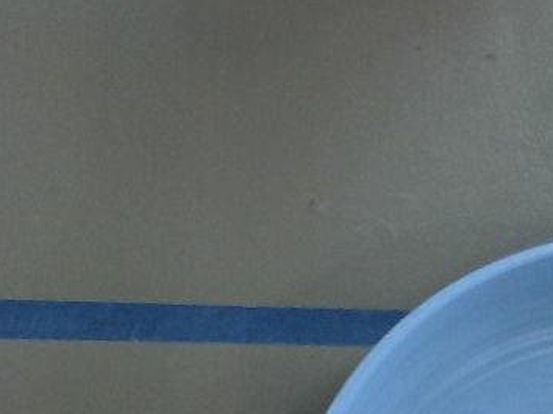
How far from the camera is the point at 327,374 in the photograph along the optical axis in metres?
0.183

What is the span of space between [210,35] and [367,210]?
0.219 feet

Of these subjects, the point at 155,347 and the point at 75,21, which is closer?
the point at 155,347

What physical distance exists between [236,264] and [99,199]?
1.57 inches

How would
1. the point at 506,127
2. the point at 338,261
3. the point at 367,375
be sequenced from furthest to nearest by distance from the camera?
the point at 506,127
the point at 338,261
the point at 367,375

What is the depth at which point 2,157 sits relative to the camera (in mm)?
188

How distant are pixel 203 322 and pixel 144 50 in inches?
3.10

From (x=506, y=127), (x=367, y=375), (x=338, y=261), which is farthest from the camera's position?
(x=506, y=127)

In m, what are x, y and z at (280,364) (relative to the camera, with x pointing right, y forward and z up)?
(0.001, 0.182, -0.040)

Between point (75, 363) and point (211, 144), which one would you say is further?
point (211, 144)

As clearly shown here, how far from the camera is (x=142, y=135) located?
196mm

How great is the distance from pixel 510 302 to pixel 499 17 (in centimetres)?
9.1

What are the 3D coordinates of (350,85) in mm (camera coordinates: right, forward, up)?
(21, 212, 34)

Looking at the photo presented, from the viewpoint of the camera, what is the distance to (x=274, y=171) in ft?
0.653

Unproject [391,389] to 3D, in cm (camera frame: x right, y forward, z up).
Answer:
(2.8, 17.5, -4.4)

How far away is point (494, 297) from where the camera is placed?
7.19 inches

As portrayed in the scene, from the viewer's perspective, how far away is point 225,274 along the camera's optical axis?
187 mm

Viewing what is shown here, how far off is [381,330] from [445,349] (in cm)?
1.7

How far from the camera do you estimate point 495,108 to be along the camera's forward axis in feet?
0.712

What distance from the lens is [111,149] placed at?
0.194m

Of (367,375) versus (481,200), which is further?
(481,200)

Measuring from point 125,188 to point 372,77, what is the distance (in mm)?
78

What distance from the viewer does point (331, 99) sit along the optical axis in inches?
8.24
